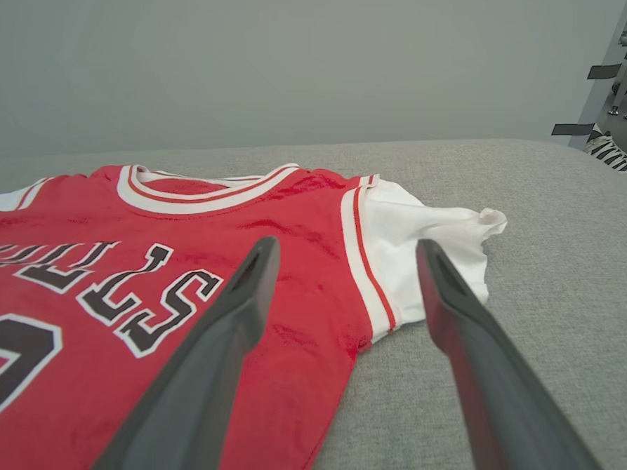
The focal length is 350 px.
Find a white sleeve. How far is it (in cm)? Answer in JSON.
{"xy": [394, 219], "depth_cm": 23.2}
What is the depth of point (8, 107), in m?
0.575
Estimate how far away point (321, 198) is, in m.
0.259
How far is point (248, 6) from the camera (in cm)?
46.0
